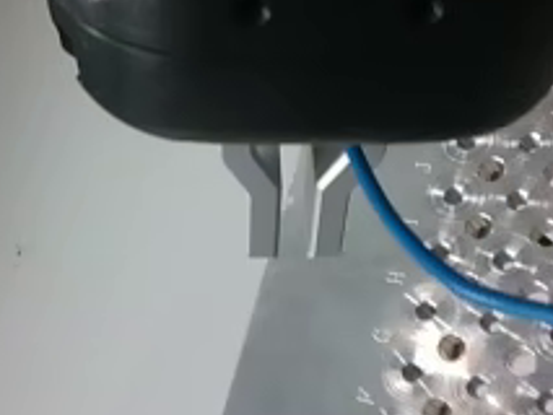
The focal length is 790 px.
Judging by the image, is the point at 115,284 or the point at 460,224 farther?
the point at 115,284

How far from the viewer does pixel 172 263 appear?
3.915 feet

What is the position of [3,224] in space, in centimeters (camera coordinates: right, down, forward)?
(-48.8, 3.0, 138.9)

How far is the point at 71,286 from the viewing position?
4.149ft

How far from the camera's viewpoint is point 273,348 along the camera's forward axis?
10.70 inches

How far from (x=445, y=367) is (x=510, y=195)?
58mm

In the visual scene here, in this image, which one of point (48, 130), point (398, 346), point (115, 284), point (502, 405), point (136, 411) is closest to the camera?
point (502, 405)

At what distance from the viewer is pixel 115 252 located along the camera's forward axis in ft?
4.097

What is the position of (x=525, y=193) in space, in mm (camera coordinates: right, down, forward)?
(78, -4, 254)

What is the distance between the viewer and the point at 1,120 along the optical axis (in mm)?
1498

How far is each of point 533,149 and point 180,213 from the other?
0.989 m

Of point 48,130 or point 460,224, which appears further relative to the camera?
point 48,130

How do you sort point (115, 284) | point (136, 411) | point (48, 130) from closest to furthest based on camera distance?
point (136, 411) → point (115, 284) → point (48, 130)

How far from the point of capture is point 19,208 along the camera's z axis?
138.5 cm

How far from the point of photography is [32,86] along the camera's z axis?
1495 mm

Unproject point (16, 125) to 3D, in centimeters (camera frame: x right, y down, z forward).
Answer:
(-49.3, -15.5, 147.5)

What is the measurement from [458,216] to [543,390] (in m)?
0.061

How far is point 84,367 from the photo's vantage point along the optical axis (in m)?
1.196

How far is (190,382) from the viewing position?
1105 mm

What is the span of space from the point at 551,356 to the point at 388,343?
49 mm

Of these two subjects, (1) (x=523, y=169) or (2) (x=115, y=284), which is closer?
(1) (x=523, y=169)

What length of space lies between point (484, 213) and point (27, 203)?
1234 millimetres

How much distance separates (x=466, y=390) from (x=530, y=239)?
0.165ft
